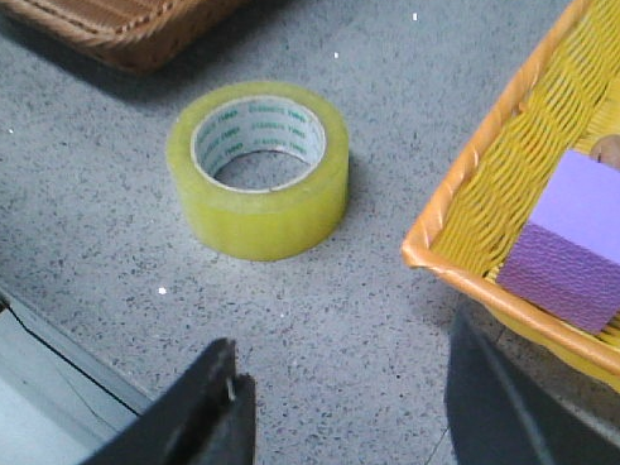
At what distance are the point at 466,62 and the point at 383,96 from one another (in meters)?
0.079

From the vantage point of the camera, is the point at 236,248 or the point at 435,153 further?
the point at 435,153

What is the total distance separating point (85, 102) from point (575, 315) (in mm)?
364

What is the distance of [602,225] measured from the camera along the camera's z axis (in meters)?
0.301

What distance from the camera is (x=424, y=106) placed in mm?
458

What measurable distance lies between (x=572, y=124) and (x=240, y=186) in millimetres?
229

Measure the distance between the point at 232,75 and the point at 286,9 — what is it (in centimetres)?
9.2

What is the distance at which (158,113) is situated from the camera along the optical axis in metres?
0.459

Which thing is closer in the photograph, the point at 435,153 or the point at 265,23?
the point at 435,153

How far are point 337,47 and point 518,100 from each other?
178 mm

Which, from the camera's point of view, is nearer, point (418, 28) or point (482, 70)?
point (482, 70)

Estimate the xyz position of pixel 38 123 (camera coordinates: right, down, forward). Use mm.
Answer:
(-194, -78, 453)

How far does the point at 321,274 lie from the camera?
375mm

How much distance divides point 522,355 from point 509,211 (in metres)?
0.084

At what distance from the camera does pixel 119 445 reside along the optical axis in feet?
0.263

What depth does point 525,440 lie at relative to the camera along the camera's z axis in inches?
2.99

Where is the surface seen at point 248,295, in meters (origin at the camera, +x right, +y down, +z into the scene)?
(-0.036, 0.037, 0.368)

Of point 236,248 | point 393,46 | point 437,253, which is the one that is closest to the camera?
point 437,253

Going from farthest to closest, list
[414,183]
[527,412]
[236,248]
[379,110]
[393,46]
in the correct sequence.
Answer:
[393,46] > [379,110] > [414,183] > [236,248] > [527,412]

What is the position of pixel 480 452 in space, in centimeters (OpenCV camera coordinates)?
(2.5, 3.3, 9.3)

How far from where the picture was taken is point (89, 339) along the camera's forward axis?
1.158 ft

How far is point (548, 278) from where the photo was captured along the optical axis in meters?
0.317

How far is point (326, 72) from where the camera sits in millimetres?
483
